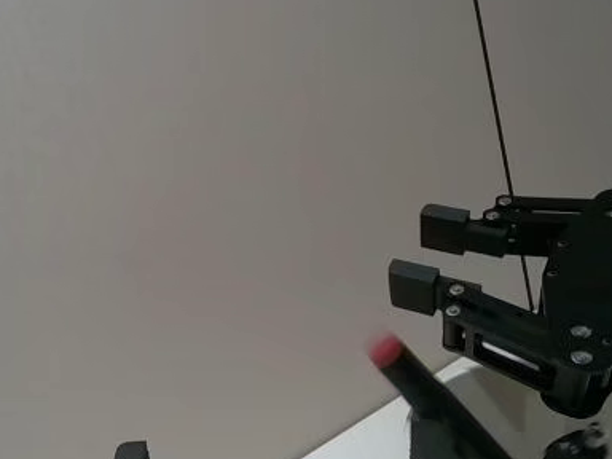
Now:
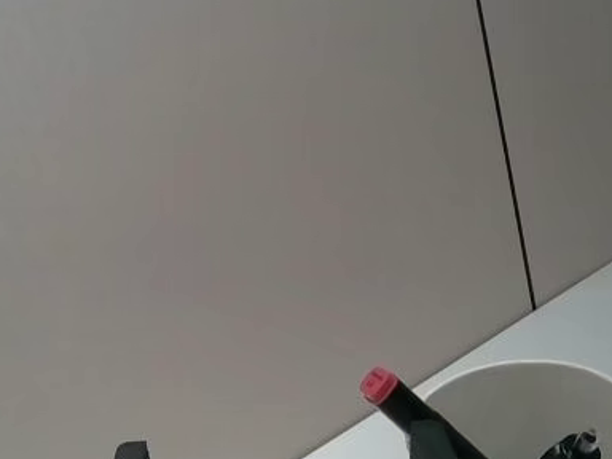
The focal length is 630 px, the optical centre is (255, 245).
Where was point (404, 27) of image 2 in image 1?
[402, 26]
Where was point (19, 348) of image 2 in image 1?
[17, 348]
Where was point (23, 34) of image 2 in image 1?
[20, 33]
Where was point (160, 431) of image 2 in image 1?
[158, 433]
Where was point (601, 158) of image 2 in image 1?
[599, 157]
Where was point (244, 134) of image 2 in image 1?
[242, 133]
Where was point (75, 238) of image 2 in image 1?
[73, 238]
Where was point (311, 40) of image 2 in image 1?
[309, 39]
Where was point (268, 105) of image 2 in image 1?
[266, 105]
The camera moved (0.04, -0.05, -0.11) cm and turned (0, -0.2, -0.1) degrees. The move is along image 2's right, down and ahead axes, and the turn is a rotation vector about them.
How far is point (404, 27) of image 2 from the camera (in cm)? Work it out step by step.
In image 1: (402, 26)
Lens distortion: small
With the camera's turn undone = (402, 26) rotated by (0, 0.2, 0.1) degrees = (405, 26)
Parallax in x = 405 - 404 = 1 px, too small to triangulate
Estimated depth ~ 44.0 cm
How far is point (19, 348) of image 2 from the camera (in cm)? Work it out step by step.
In image 1: (17, 348)
Lens distortion: small
With the camera's turn undone = (17, 348) rotated by (0, 0.2, 0.1) degrees = (19, 347)
Parallax in y = 347 - 348 = -1 px, too small to triangulate
Estimated depth ~ 34.8 cm
